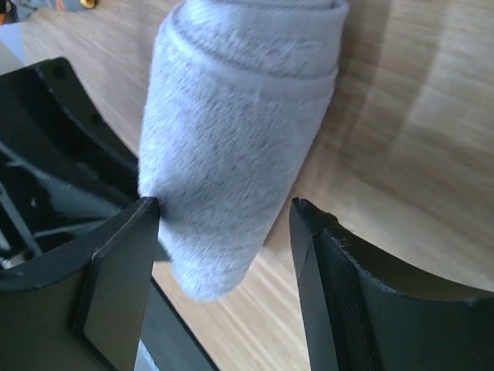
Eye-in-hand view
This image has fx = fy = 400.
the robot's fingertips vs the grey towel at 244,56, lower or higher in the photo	Lower.
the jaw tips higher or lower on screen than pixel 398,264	Higher.
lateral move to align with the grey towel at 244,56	Right: 7mm.
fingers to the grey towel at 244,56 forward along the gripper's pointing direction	16mm.
